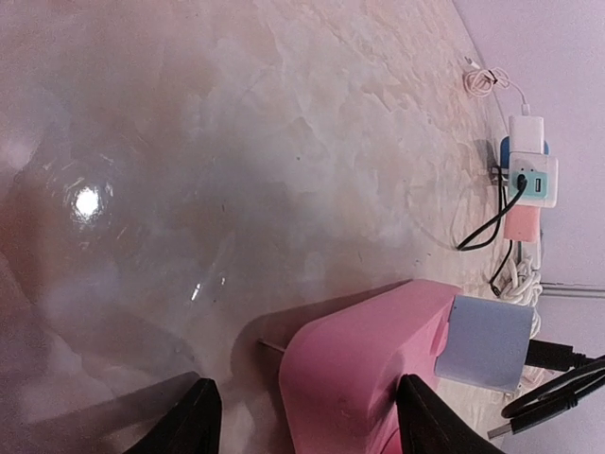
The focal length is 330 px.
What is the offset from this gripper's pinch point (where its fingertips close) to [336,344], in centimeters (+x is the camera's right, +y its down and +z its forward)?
(0.9, -1.5, 0.2)

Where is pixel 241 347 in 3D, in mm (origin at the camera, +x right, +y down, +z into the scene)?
(-21, 41, 109)

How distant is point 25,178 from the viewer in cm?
6.2

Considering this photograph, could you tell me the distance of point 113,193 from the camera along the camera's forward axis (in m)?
0.080

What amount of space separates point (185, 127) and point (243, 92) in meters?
0.027

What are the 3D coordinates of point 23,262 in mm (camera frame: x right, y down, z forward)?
(-69, 9, 62)

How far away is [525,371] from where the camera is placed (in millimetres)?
430

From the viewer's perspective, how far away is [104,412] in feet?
0.243

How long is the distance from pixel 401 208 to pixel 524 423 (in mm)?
133

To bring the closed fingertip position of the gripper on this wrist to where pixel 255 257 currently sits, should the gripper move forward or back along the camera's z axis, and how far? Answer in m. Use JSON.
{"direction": "forward", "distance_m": 0.020}

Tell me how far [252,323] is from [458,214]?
206 mm

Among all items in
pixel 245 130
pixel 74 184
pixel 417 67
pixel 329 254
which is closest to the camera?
pixel 74 184

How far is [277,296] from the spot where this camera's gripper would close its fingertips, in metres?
0.038

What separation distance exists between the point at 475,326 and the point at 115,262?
14.7cm

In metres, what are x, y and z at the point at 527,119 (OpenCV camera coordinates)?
(0.246, -0.119, 0.297)

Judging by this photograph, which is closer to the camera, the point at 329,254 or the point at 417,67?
the point at 329,254

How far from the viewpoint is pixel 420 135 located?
205 mm

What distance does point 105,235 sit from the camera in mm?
78

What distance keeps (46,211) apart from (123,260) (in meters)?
0.025

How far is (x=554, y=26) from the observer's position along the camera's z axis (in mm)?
260

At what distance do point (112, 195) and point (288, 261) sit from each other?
0.068 meters

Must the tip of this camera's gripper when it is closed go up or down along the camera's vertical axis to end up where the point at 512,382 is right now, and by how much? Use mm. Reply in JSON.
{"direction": "down", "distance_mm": 19}

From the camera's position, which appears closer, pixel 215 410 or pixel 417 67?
pixel 215 410

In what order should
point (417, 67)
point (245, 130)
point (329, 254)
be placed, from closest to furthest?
point (245, 130) < point (329, 254) < point (417, 67)

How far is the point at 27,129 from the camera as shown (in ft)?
0.203

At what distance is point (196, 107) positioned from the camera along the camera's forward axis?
0.319ft

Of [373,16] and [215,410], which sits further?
[373,16]
